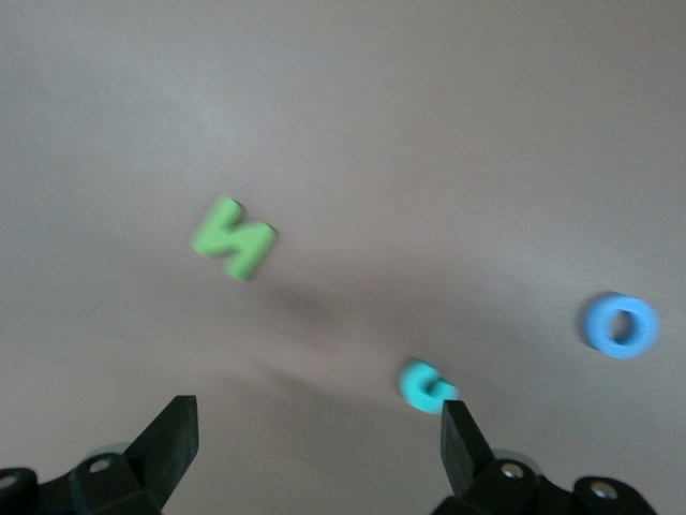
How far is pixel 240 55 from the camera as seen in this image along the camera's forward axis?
7.96 inches

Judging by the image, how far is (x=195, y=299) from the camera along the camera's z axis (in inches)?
8.51

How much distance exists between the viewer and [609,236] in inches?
8.53

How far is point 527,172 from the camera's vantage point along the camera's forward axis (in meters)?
0.212

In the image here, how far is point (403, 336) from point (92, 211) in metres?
0.172

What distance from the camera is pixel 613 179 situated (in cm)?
21.3

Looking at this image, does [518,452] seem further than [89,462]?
Yes

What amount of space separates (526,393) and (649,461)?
8.3 centimetres

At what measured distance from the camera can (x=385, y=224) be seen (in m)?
0.213

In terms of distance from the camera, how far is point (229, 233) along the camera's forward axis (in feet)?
0.676

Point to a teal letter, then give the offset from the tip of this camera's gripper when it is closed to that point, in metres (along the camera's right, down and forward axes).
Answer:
(428, 383), offset (0.053, 0.002, 0.054)

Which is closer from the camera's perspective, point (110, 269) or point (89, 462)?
point (89, 462)

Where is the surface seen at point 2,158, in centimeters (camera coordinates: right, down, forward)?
(-17.2, -5.2, 20.6)

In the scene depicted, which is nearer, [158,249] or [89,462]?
[89,462]

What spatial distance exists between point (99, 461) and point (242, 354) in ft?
0.380

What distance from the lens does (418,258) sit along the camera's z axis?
216mm

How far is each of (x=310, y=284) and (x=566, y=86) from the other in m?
0.164

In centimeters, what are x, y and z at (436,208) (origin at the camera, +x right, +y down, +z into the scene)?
(4.6, -2.7, 21.3)
